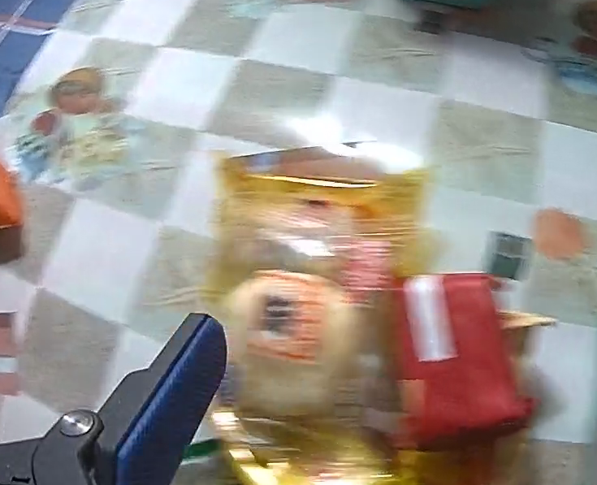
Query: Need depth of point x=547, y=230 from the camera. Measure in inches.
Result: 9.7 in
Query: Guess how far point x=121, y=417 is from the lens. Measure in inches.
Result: 3.3 in
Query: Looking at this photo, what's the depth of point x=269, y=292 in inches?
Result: 7.3 in
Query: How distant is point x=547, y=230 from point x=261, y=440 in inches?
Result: 7.1 in
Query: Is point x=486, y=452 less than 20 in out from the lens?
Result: yes
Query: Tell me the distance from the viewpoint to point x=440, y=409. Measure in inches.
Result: 6.7 in
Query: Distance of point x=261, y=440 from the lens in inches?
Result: 7.5 in
